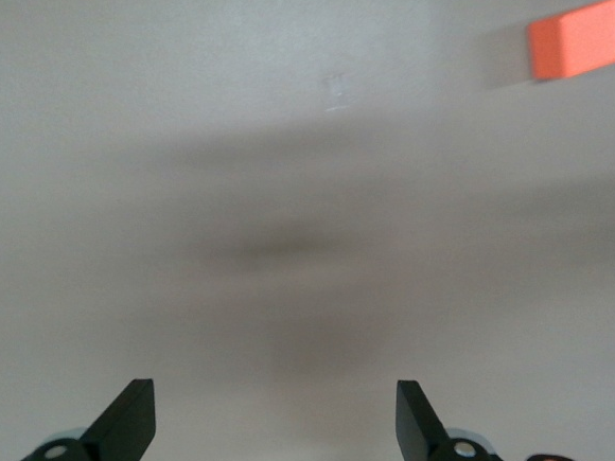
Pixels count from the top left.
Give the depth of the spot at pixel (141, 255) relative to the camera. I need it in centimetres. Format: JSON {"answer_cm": 42.7}
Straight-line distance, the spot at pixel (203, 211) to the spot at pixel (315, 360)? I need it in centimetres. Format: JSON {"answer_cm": 21.8}
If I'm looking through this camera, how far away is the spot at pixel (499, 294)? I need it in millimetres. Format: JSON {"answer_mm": 468}
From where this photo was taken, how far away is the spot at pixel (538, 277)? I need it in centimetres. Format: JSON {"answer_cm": 46.3}
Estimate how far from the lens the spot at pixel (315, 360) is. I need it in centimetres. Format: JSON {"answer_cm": 48.2}
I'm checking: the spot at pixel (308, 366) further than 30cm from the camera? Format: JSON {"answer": true}
